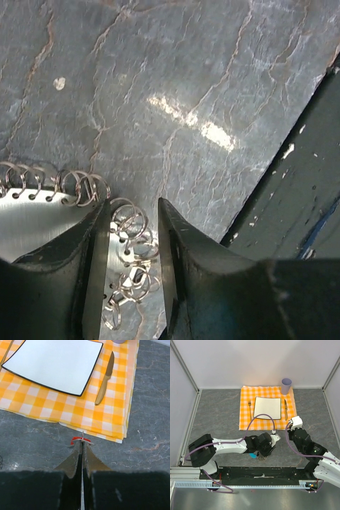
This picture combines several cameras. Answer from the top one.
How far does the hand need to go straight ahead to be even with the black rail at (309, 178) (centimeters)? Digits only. 4.5
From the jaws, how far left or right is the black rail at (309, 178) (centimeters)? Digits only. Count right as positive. 13.1
